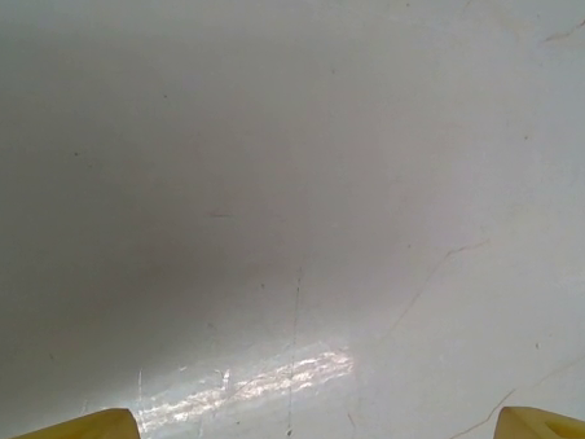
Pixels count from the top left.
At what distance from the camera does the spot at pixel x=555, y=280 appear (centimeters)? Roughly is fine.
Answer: 20 centimeters
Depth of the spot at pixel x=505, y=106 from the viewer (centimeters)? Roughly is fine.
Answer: 18 centimeters
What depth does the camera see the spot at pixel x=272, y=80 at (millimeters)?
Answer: 140 millimeters
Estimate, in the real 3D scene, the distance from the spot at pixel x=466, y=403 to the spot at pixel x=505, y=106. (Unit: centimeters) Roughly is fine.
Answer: 11 centimeters
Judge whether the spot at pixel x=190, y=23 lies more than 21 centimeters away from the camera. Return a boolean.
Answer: false
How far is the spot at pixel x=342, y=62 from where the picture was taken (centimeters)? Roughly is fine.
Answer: 15 centimeters
